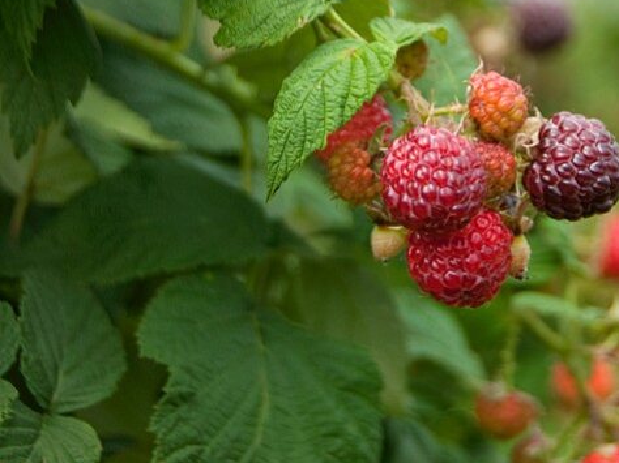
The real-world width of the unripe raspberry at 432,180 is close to 0.015 metres.
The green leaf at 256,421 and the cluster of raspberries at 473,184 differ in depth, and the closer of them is the cluster of raspberries.
